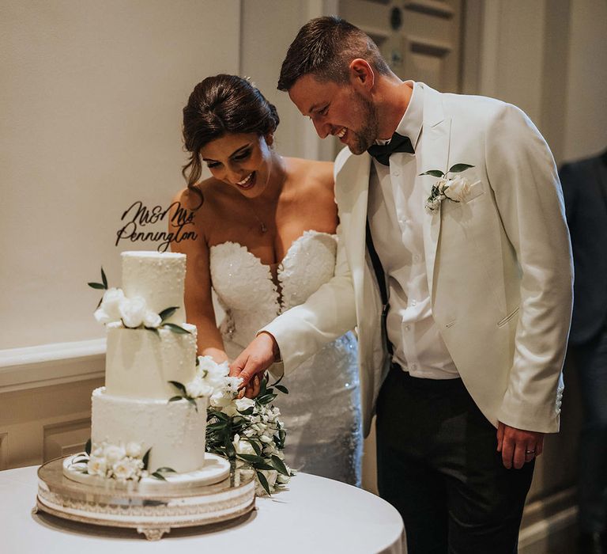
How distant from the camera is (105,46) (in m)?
2.66

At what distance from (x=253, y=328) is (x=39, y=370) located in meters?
0.69

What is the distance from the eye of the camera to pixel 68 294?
2666 millimetres

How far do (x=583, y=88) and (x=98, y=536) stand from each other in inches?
155

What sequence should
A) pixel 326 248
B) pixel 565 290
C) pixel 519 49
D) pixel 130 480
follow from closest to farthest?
1. pixel 130 480
2. pixel 565 290
3. pixel 326 248
4. pixel 519 49

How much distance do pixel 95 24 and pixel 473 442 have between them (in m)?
1.77

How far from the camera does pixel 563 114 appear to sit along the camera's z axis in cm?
450

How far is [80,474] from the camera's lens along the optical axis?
1.71m

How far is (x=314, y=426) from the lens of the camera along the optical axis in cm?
264

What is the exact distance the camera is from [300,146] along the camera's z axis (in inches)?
132

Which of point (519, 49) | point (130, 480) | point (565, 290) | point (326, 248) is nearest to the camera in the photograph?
point (130, 480)

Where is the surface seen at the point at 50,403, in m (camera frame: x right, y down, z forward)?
(-0.82, 0.41, 2.59)

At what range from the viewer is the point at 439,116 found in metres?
2.18

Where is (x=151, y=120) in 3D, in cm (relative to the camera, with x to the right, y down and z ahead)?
(-54, -55, 282)

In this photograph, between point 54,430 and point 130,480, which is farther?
point 54,430

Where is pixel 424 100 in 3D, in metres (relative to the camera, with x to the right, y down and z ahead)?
(0.34, -0.49, 2.23)

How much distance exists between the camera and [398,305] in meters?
2.31

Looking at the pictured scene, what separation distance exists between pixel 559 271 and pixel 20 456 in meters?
1.73

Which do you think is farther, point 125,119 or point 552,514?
point 552,514

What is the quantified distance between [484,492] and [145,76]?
176 cm

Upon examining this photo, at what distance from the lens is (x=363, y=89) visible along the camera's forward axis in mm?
2178

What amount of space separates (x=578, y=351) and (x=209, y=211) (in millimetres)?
2324

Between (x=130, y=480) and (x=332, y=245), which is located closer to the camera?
(x=130, y=480)
